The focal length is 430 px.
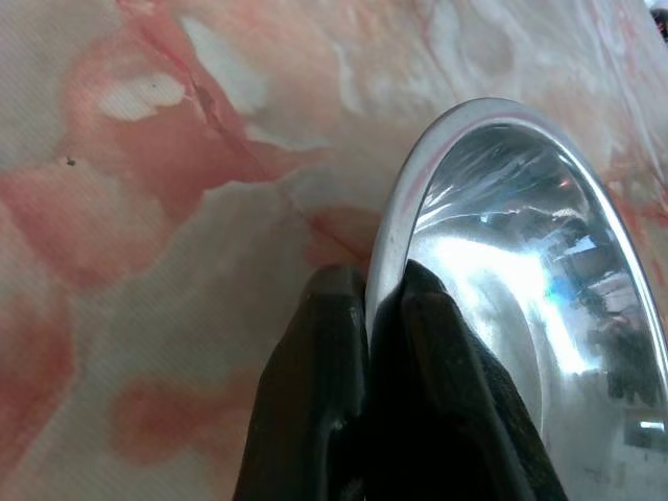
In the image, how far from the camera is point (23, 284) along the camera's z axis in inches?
3.61

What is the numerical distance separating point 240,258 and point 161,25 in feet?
0.25

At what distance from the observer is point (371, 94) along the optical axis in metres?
0.18

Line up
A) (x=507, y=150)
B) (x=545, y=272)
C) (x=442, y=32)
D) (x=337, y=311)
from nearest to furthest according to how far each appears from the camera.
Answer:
(x=337, y=311)
(x=507, y=150)
(x=545, y=272)
(x=442, y=32)

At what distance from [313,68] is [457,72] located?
0.10m

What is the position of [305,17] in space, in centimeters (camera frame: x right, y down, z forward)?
(-1.3, -9.3, 16.7)

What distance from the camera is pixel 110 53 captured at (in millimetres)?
118

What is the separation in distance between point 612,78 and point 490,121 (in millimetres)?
400

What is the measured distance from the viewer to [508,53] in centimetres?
27.5

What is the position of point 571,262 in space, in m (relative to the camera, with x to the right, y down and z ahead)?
(0.097, 0.005, 0.173)

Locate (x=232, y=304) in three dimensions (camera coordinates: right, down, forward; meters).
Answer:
(-0.029, 0.015, 0.118)

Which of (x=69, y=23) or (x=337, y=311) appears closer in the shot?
(x=337, y=311)

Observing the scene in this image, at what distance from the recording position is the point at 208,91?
0.13 metres

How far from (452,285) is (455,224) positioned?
23 millimetres

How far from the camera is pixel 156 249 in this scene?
0.11 metres

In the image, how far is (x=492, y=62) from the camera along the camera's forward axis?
257mm

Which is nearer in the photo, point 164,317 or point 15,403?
point 15,403

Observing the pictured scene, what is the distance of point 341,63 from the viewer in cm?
17.3

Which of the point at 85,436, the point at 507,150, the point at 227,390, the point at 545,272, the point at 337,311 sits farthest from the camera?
the point at 545,272

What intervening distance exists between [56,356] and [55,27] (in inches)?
3.35

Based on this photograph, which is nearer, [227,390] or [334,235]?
[227,390]

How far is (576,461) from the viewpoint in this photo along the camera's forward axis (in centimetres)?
16.4

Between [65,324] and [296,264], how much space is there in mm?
64
